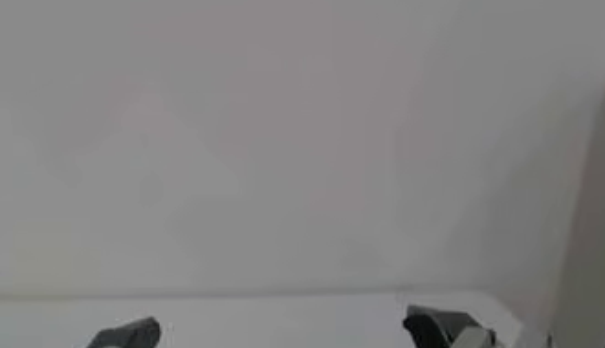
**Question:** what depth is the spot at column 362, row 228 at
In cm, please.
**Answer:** 59.6

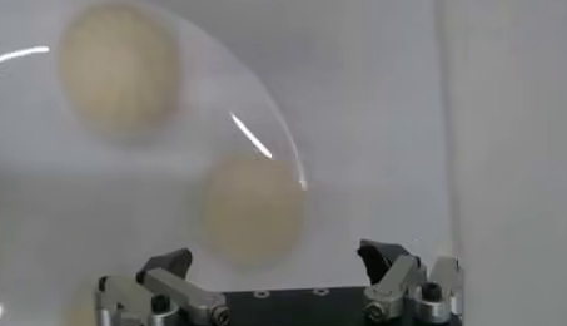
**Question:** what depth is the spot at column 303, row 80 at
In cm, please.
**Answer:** 37.9

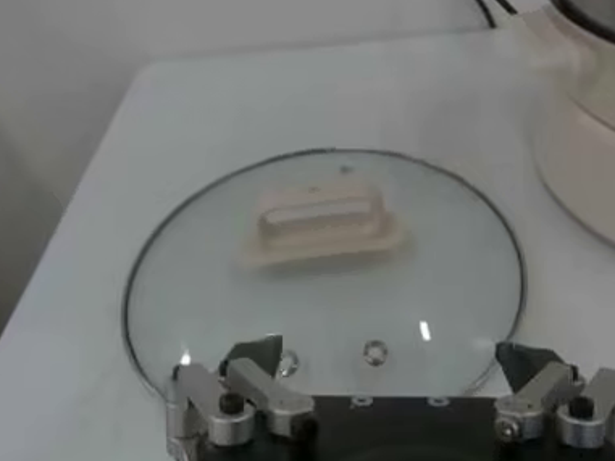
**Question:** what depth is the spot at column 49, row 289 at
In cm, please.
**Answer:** 39.8

